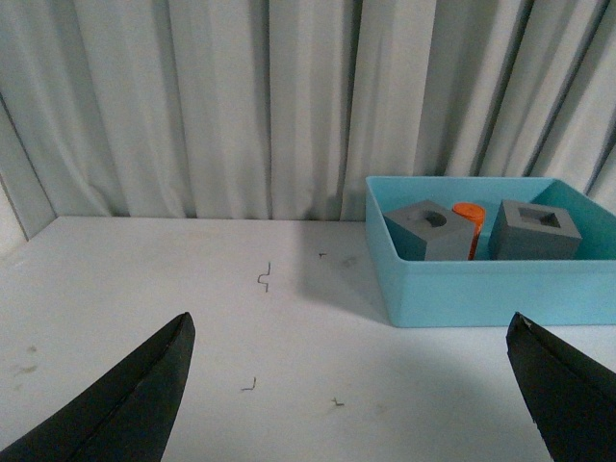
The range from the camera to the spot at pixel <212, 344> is 44.2 cm.
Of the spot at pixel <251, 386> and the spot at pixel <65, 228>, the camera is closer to the spot at pixel <251, 386>.
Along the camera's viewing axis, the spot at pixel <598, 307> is 45.2 cm out.
